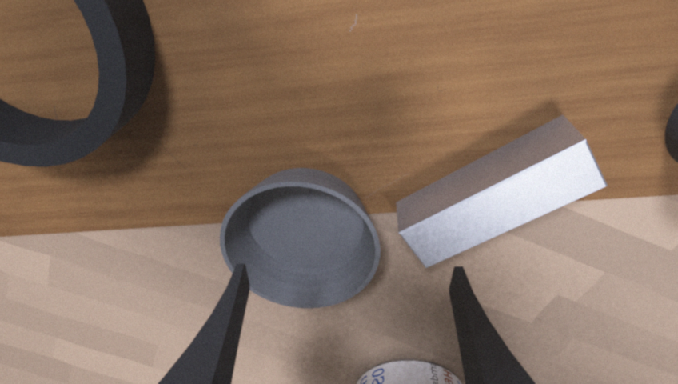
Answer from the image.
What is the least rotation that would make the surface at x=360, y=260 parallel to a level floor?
approximately 74°
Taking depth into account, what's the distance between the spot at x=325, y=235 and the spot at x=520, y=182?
approximately 9 cm
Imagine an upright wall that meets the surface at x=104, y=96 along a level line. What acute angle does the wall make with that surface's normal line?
approximately 0°
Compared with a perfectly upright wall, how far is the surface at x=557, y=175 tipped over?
approximately 90°
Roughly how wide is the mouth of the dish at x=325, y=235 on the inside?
approximately 6 cm
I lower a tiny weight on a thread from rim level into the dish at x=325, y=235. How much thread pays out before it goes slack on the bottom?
approximately 2 cm
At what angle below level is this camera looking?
approximately 58°
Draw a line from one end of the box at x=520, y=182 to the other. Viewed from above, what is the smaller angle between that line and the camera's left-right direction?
approximately 35°
